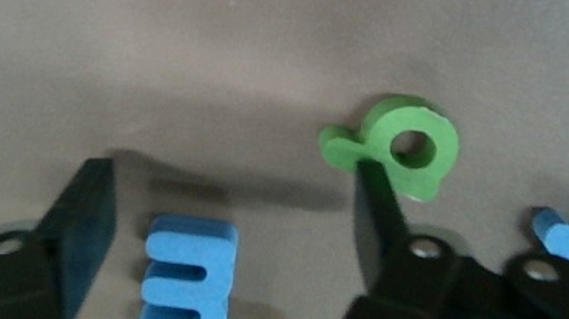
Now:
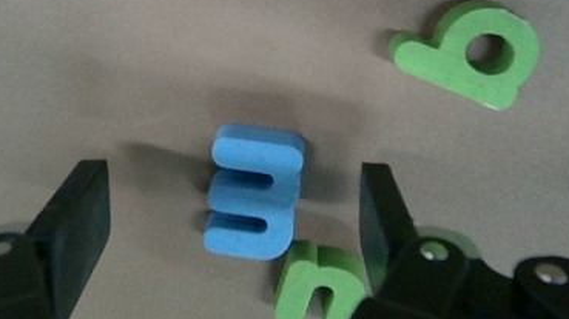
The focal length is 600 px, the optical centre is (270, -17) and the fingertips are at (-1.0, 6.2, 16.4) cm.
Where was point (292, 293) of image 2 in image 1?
out of view
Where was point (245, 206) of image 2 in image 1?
[179, 298]
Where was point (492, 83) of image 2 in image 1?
[416, 177]
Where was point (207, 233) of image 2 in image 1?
out of view
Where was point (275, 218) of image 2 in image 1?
[208, 309]
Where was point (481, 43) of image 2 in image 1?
[405, 139]
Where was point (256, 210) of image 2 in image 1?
[190, 302]
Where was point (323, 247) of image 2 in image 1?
out of view
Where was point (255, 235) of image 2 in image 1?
out of view
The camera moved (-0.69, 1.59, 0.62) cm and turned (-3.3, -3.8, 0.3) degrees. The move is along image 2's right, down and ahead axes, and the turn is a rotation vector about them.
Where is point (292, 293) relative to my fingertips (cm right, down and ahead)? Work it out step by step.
Same point in image 1: out of view, so can't triangulate
Depth by eye ≈ 16.6 cm
Right of the camera = (x - centre x) · depth / focal length = (292 - 270) · 16.6 / 600 = 0.6 cm
Down from the camera = (y - centre y) · depth / focal length = (293 - (-17)) · 16.6 / 600 = 8.6 cm
From the fingertips = (right, down, depth) - fingertips = (0.6, 8.6, 16.6) - (-1.0, 6.2, 16.4) = (1.6, 2.4, 0.2) cm
Between the fingers? no
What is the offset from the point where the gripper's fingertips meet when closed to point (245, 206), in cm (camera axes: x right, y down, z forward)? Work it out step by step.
Same point in image 1: (179, 298)
Lens distortion: small
Corrected for the turn = (179, 298) rotated by (3.3, 3.8, -0.3) degrees = (223, 253)
Parallax in y = 253 - 206 = 47 px
Pixels from centre = 253 - (-17) = 270 px
Depth = (focal length · move down - pixels from centre · move ahead) / parallax = (600 · 1.59 - 270 · 0.62) / 47 = (954 - 167.4) / 47 = 786.6 / 47 = 16.7 cm
Right of the camera = (x - centre x) · depth / focal length = (245 - 270) · 16.7 / 600 = -0.7 cm
Down from the camera = (y - centre y) · depth / focal length = (206 - (-17)) · 16.7 / 600 = 6.2 cm
From the fingertips = (right, down, depth) - fingertips = (-0.7, 6.2, 16.7) - (-1.0, 6.2, 16.4) = (0.3, 0.0, 0.3) cm
Between the fingers? yes
